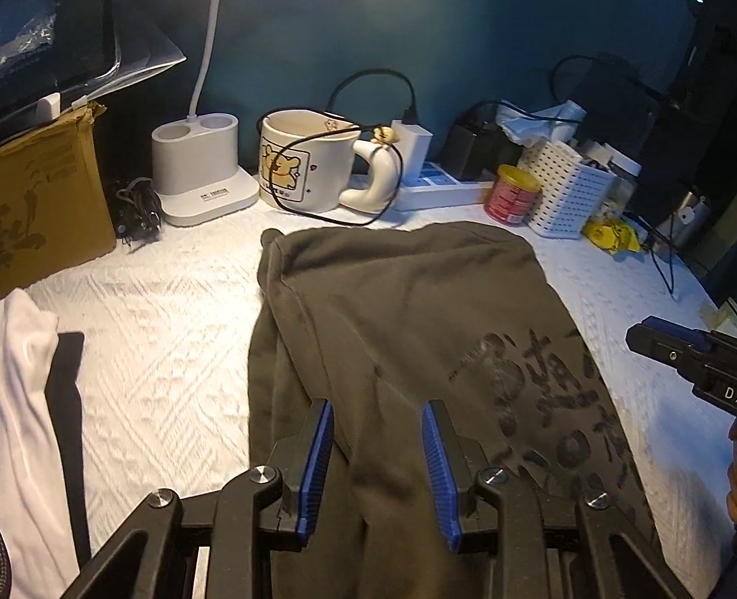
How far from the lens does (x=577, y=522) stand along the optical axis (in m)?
0.057

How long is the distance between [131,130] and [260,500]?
35.3cm

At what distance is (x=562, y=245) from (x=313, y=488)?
16.90 inches

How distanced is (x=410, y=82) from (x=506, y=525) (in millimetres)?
376

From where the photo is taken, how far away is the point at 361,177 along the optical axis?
1.126 ft

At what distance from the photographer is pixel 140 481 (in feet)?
0.432

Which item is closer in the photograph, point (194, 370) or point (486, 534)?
point (486, 534)

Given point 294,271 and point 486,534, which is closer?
point 486,534

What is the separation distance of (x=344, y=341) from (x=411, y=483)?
0.085 m

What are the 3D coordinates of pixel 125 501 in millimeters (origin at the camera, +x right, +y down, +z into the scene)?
(-127, 100, 122)

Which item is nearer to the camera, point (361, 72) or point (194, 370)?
point (194, 370)

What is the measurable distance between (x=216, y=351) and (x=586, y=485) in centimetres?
23.9

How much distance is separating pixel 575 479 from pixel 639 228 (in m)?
0.506

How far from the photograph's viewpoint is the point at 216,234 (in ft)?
0.890

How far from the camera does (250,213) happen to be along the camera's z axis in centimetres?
30.3

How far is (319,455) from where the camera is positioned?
88 mm

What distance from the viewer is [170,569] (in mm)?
46

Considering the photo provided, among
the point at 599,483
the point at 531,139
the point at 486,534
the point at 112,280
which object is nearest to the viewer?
the point at 486,534

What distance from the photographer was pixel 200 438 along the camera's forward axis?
0.521 feet

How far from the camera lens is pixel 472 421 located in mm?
183

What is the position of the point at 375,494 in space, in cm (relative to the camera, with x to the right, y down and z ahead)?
(0.3, 8.9, 14.1)

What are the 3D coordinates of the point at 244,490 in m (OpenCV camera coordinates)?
(-0.030, 0.045, 0.070)

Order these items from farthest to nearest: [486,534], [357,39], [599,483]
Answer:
[357,39] > [599,483] > [486,534]
